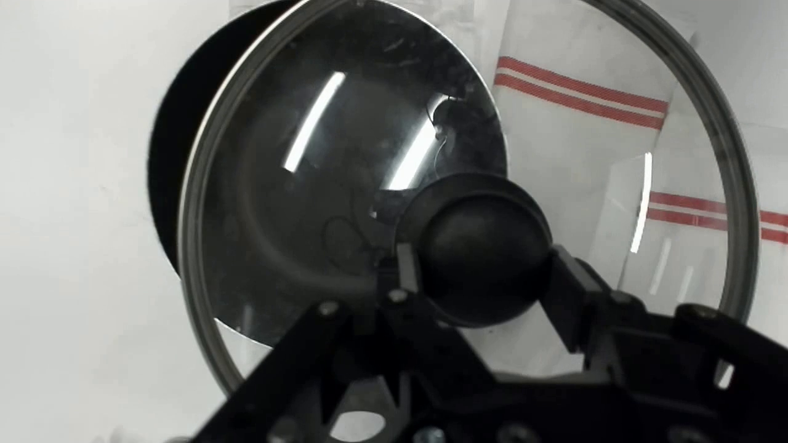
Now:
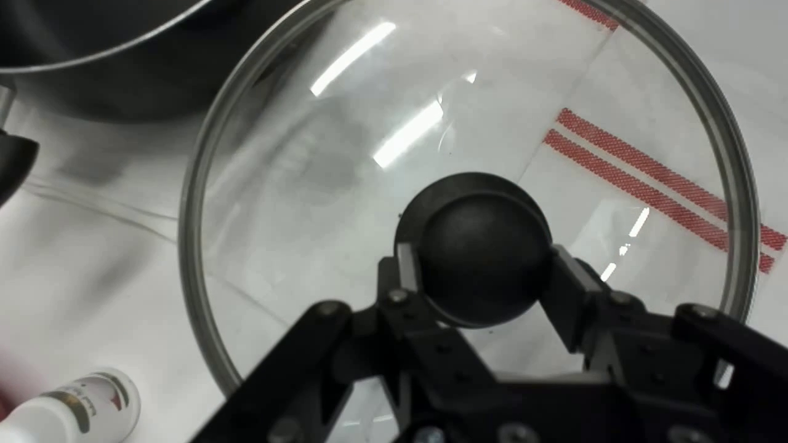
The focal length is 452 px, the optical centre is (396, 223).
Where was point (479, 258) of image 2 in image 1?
moved
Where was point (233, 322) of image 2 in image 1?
hidden
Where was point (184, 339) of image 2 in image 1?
hidden
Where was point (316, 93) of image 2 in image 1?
hidden
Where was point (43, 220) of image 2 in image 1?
hidden
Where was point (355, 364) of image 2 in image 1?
on the gripper
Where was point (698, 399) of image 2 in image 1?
on the gripper
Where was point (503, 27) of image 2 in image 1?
[589, 152]
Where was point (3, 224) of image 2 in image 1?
hidden
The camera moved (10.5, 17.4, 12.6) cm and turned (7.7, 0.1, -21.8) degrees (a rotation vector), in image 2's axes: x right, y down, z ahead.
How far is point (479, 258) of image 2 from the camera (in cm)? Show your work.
In image 1: it moved, so can't triangulate
Depth ≈ 15.4 cm
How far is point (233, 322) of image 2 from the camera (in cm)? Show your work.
In image 1: hidden, so can't triangulate
Depth ≈ 26.8 cm
